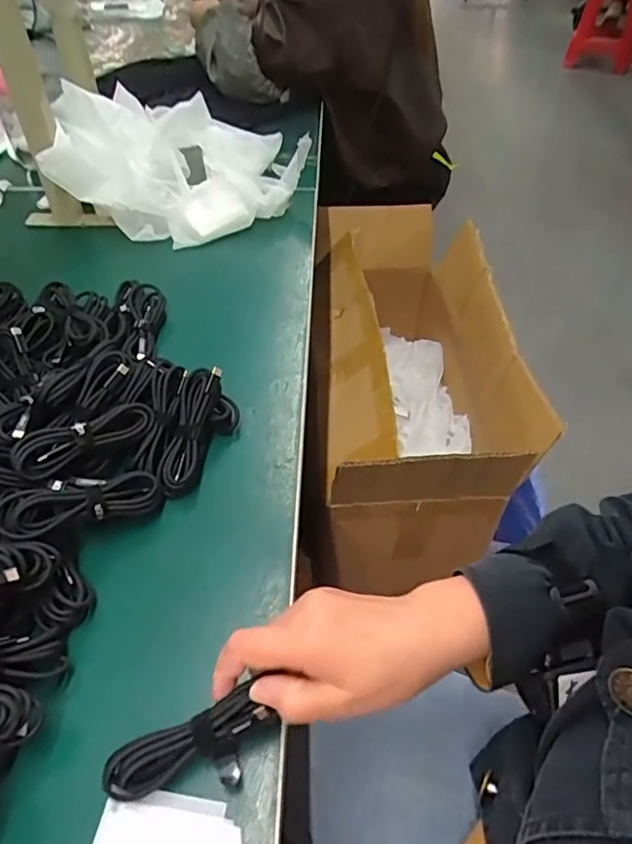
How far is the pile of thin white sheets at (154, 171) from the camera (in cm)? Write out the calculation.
Edge pixels: (53, 113), (297, 188)
Real span ≈ 34.0 cm
Span in the image = √((297 - 53)² + (188 - 113)²) = 255 px
Focal length ≈ 560 px
Depth = focal length · real span / span in the image = 560 · 34.0 / 255 = 74.7 cm
